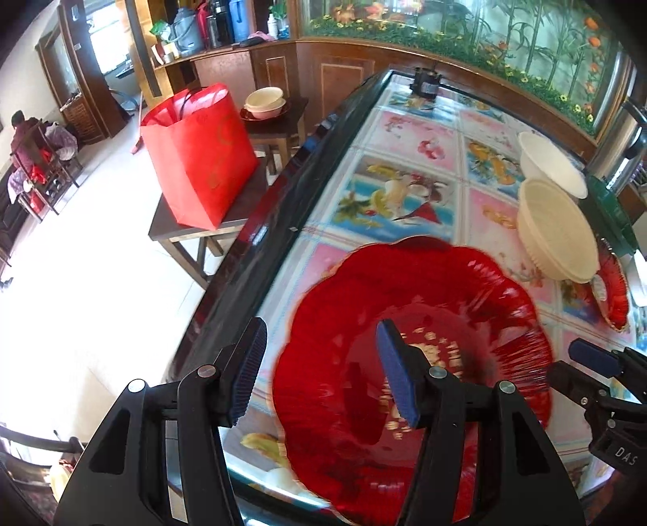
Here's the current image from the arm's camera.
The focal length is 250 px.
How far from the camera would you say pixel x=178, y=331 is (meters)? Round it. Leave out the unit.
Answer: 0.91
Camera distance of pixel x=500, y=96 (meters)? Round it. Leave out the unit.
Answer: 0.76
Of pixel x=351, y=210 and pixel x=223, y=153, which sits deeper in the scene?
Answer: pixel x=223, y=153
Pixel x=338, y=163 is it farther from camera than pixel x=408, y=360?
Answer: yes
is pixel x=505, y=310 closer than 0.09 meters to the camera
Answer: no
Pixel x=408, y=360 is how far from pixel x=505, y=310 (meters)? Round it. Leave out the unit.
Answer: 0.14
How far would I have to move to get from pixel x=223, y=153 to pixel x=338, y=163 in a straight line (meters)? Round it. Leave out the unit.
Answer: 0.31
